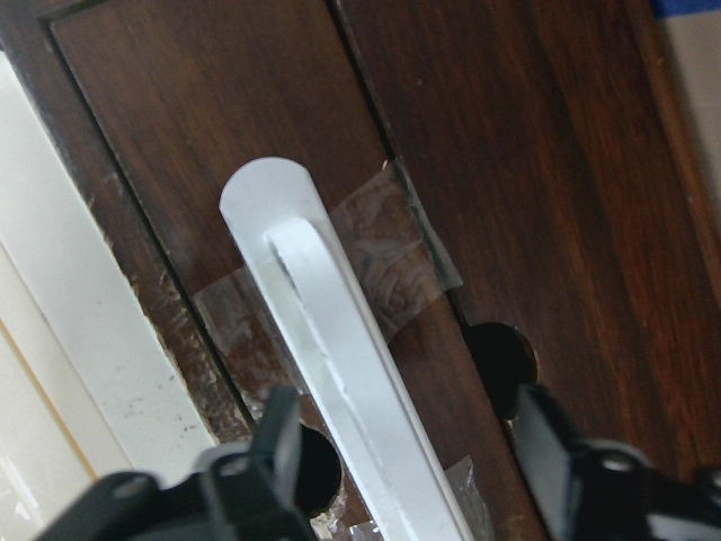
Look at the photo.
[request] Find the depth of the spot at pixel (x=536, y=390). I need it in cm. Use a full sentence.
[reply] Relative to the camera, the spot at pixel (x=536, y=390) sits at a depth of 13.4 cm.
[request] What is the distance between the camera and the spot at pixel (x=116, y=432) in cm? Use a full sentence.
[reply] By my estimate, the spot at pixel (x=116, y=432) is 17.0 cm from the camera.
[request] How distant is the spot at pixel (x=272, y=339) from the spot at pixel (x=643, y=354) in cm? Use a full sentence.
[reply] The vector from the spot at pixel (x=643, y=354) to the spot at pixel (x=272, y=339) has a length of 14.0 cm.
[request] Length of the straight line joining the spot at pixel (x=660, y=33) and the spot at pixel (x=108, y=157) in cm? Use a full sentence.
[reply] The spot at pixel (x=108, y=157) lies at a distance from the spot at pixel (x=660, y=33) of about 19.4 cm.
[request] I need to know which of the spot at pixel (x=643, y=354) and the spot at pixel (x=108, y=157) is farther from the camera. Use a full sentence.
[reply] Of the spot at pixel (x=643, y=354) and the spot at pixel (x=108, y=157), the one farther from the camera is the spot at pixel (x=643, y=354).
